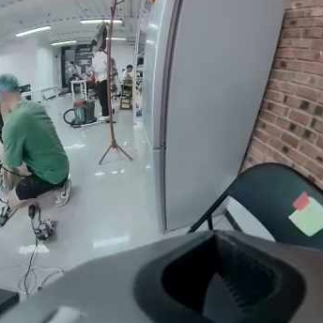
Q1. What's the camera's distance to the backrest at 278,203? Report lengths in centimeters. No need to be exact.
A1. 28 centimeters

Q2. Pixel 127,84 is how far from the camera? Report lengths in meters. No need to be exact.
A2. 3.91 meters

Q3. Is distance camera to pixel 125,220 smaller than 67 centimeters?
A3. no

